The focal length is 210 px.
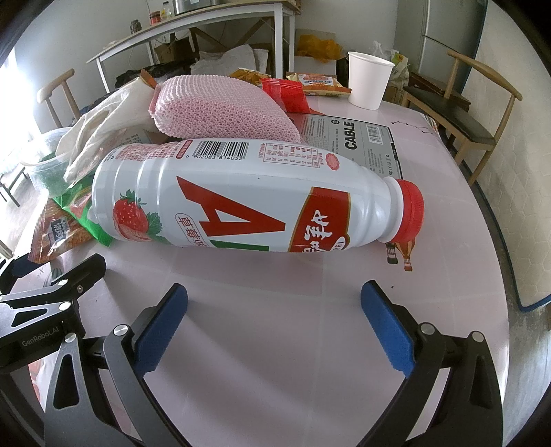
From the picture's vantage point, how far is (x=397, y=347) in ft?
0.22

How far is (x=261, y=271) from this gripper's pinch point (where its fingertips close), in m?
0.01

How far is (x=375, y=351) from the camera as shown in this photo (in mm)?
98

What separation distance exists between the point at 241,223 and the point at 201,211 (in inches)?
0.75

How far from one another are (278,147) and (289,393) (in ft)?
0.42

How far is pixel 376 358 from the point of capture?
95 mm

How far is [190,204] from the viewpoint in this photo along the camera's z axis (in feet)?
0.29

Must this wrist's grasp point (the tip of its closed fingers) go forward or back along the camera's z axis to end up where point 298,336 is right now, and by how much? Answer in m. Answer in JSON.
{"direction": "back", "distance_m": 0.022}

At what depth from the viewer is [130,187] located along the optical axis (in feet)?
0.29

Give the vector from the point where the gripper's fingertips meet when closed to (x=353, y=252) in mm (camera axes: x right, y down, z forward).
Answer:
(53, -19, 7)

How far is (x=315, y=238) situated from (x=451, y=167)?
9.94 inches

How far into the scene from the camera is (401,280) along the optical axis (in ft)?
0.40

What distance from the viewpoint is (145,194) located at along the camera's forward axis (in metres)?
0.09

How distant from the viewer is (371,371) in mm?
91

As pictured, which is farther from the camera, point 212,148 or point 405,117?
point 405,117

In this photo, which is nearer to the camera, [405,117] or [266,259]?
[266,259]

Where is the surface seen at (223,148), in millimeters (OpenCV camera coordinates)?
(-25, -38, 94)

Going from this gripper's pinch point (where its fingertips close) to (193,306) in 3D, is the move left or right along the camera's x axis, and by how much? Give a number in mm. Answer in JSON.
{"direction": "left", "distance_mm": 52}

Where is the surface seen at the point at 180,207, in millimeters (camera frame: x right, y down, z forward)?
(-43, -9, 90)

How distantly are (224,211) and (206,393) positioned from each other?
101 millimetres

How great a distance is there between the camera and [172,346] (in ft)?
0.33

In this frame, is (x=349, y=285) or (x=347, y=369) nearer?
(x=347, y=369)

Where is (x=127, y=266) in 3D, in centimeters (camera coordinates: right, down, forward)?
(-11.4, 3.1, 13.2)

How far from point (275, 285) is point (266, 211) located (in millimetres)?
55

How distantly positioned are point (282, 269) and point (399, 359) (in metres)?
0.09
